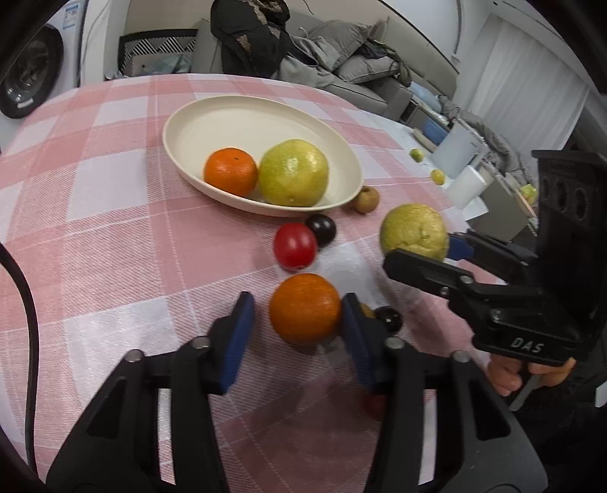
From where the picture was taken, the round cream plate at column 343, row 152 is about 0.25 m away.
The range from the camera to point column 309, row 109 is 0.36 m.
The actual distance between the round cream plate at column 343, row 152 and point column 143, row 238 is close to 0.22 m.
